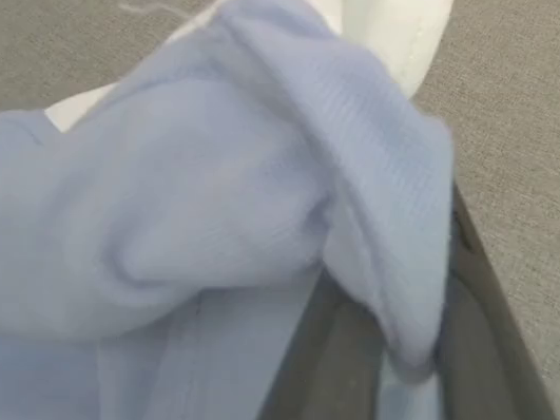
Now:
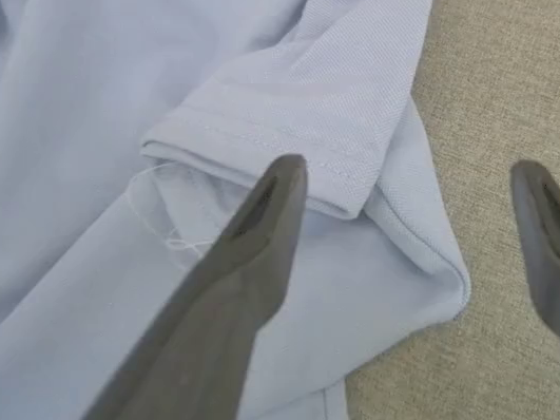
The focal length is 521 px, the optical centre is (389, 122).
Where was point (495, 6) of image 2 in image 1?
[458, 104]
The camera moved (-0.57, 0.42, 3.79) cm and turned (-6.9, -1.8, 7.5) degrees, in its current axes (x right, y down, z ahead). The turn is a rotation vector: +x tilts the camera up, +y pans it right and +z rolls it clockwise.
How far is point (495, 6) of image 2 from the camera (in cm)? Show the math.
Match in image 1: (458, 104)
Lens distortion: small
Without the rotation = (458, 104) rotated by (6.9, 1.8, -7.5) degrees = (469, 30)
Disparity in x = 469 - 495 = -26 px
Pixels from centre = 469 - 389 = 80 px
Depth = (focal length × move right - pixels from centre × move ahead) / disparity = (521 × (-0.57) - 80 × 3.79) / (-26) = (-296.97 - 303.2) / (-26) = -600.17 / (-26) = 23.1 cm
